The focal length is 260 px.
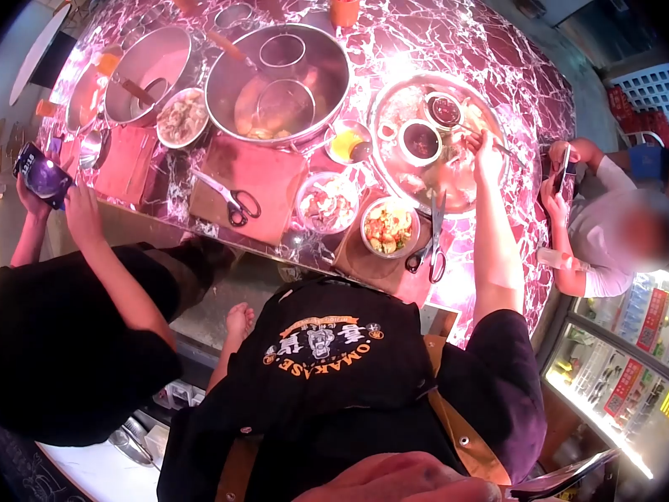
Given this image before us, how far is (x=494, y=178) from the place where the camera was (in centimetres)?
43.7

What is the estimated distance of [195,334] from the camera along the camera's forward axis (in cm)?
148.7

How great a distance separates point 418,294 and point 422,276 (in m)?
0.049

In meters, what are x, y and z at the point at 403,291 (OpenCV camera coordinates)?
(0.184, 0.106, 0.660)

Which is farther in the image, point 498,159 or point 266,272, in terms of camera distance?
point 266,272

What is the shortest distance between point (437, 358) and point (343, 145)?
0.523 meters

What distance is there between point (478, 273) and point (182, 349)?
1.708 meters

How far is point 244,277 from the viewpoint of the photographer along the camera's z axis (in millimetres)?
1479

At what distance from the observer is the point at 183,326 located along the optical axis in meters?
1.492

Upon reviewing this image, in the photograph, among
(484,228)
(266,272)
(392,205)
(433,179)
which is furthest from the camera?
(266,272)

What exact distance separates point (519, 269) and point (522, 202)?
425mm

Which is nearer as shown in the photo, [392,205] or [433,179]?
[392,205]

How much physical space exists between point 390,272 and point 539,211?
1.847 ft

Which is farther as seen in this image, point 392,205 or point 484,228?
point 392,205

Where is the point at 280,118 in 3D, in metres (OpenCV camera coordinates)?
(-0.160, -0.401, 0.687)

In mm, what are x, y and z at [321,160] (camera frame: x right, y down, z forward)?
(-31, -231, 628)

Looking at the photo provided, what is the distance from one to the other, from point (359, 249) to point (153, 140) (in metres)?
0.685

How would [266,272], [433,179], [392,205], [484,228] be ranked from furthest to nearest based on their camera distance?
1. [266,272]
2. [433,179]
3. [392,205]
4. [484,228]

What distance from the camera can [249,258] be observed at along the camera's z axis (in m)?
1.467

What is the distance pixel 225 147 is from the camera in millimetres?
597

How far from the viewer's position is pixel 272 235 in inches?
25.22

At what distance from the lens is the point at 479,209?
463 mm

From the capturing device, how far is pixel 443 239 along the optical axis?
25.20 inches
